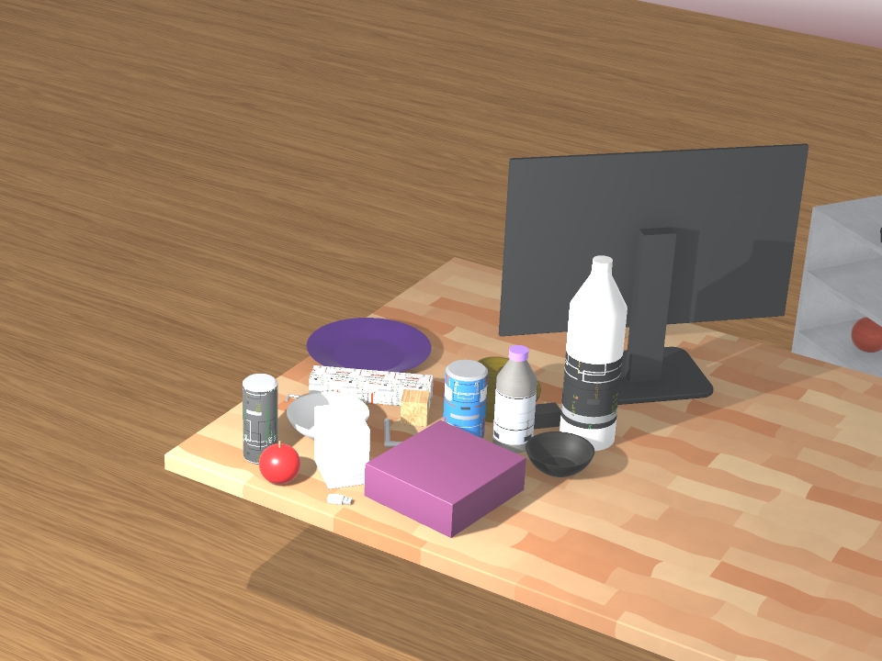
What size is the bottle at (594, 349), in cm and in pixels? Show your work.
Real span ≈ 29.9 cm
Endpoints: (586, 439), (603, 255)
Span in the image = sqrt((603 - 586)^2 + (439 - 255)^2) = 185 px
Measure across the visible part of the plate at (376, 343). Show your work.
Real span ≈ 21.0 cm
Endpoints: (308, 338), (430, 348)
Span in the image = sqrt((430 - 308)^2 + (348 - 338)^2) = 122 px
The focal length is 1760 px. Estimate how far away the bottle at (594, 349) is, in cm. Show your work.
Depth = focal length * real span / span in the image = 1760 * 29.9 / 185 = 284.5 cm
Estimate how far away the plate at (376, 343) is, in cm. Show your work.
Depth = focal length * real span / span in the image = 1760 * 21.0 / 122 = 303.0 cm
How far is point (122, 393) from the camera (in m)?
4.187
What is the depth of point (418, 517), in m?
2.552
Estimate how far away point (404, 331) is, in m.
3.060
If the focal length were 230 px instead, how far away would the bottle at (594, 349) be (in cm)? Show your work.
Depth = focal length * real span / span in the image = 230 * 29.9 / 185 = 37.2 cm
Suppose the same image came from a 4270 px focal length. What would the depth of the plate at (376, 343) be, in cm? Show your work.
Depth = focal length * real span / span in the image = 4270 * 21.0 / 122 = 735.0 cm
